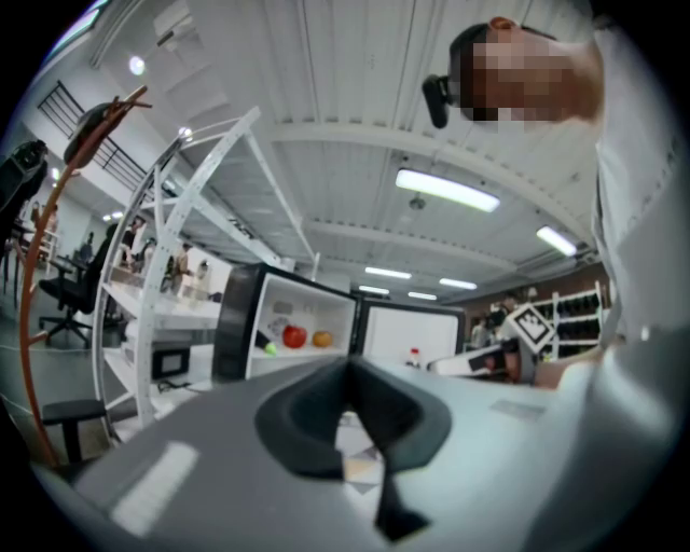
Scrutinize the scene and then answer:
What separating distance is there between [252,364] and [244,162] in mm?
992

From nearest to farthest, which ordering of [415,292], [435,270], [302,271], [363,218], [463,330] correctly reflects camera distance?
[463,330]
[363,218]
[435,270]
[415,292]
[302,271]

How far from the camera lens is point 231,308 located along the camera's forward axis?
42.0 centimetres

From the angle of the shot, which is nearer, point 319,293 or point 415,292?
point 319,293

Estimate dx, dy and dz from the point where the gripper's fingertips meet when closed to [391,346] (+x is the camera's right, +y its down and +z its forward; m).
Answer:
(0.157, 0.206, 0.443)

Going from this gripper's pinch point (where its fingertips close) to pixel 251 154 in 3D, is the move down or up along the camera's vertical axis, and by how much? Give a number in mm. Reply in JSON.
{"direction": "up", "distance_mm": 667}

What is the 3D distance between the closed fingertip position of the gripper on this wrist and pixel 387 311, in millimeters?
510

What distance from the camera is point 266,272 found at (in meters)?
0.368

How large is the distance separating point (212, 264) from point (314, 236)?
8.662 ft

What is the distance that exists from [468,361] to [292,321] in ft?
2.025

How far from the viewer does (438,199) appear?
78.40 inches

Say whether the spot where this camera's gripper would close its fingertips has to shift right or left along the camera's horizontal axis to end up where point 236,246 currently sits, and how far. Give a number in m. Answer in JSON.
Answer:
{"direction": "left", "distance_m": 0.604}

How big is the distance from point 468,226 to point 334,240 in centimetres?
274.9

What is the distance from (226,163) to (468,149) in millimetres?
2089

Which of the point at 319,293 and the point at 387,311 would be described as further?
the point at 387,311

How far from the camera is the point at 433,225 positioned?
2570 mm

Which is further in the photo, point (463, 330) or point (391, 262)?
point (391, 262)

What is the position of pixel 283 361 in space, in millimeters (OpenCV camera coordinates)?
(-255, 347, 585)

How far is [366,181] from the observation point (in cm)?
197.2

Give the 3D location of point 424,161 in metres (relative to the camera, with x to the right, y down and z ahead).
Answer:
(0.859, -1.270, 1.481)

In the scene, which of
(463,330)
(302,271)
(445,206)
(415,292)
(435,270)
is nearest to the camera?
(463,330)

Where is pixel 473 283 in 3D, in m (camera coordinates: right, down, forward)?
(4.067, 0.236, 4.424)

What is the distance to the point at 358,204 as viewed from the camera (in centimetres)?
244.7

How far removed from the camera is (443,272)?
427.9cm

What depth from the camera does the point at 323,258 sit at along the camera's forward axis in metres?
4.807

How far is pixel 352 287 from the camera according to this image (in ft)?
16.209

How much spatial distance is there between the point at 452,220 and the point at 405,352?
262.0 centimetres
